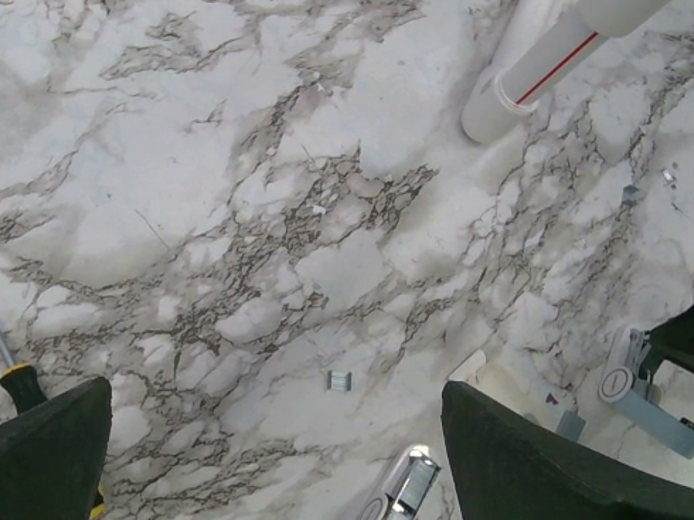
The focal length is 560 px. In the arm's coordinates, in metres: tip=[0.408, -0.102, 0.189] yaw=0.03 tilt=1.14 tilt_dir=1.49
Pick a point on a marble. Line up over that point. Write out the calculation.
Marble: at (215, 193)
Spot straight below the gripper: (217, 431)
Error right in the picture ≈ -0.007 m
Error up in the picture ≈ 0.141 m
Picture right, in the arm's axes = (cos(yaw), sin(yaw)) = (cos(0.03), sin(0.03)) = (1.000, 0.030)
Picture up, in the arm's axes = (-sin(yaw), cos(yaw)) = (-0.030, 1.000)
Move = error right × picture right + error up × picture up = -0.007 × (1.000, 0.030) + 0.141 × (-0.030, 1.000) = (-0.011, 0.141) m
New position = tip + move = (0.408, -0.102) + (-0.011, 0.141) = (0.397, 0.039) m
Length of the move = √((-0.011)² + 0.141²) = 0.141 m
Lined up already (within 0.02 m)? 0.141 ≥ 0.02, so no
